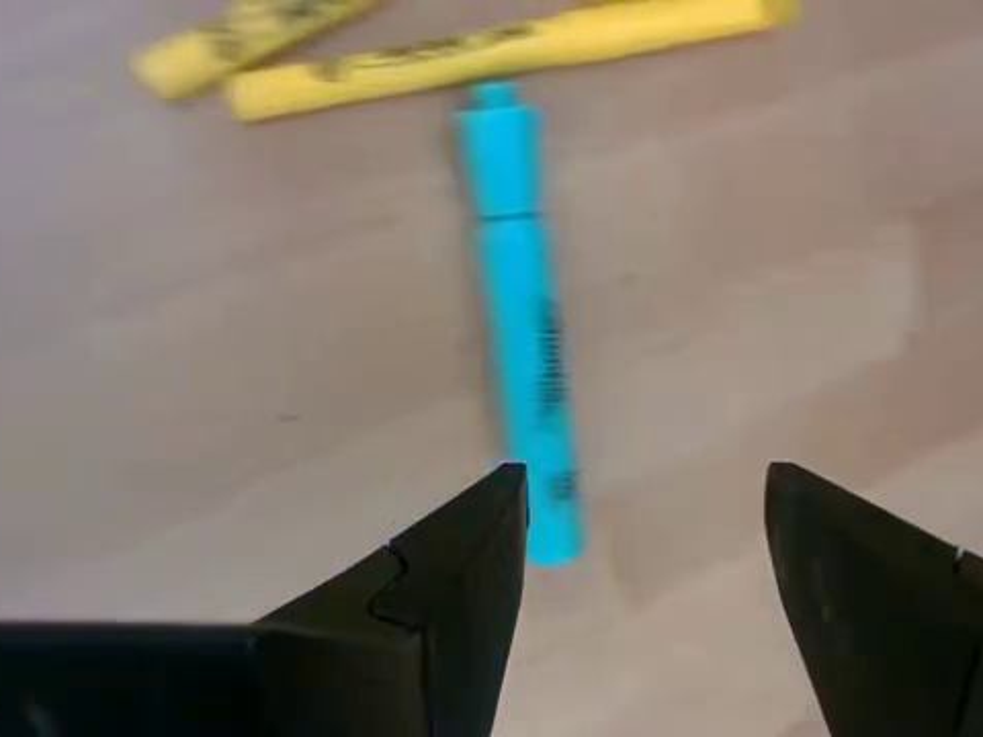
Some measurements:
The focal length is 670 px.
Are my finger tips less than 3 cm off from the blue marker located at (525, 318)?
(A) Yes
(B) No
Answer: (B)
